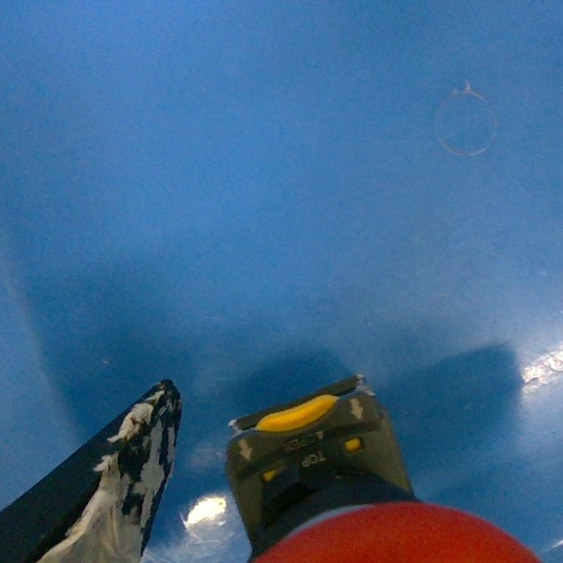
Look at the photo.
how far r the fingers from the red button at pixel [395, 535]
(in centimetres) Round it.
about 4 centimetres
